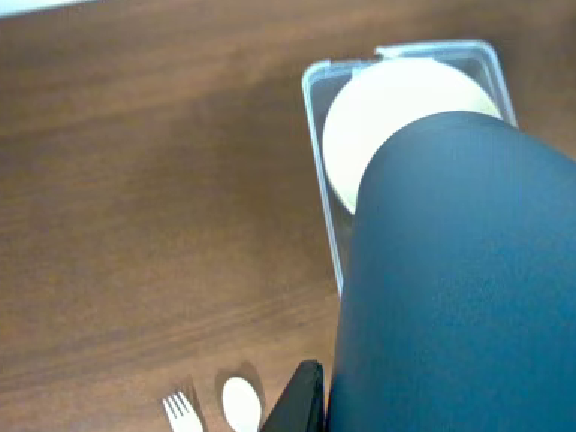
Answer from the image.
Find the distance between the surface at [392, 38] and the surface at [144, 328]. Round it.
17 inches
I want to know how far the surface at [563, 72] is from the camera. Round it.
21 inches
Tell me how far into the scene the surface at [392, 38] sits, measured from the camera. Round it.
22 inches
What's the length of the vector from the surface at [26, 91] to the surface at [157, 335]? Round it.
12 inches
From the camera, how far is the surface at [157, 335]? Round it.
20 inches
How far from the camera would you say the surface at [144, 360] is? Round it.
20 inches
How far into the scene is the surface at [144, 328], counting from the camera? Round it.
20 inches
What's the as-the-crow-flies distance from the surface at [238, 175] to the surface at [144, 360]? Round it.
8 inches
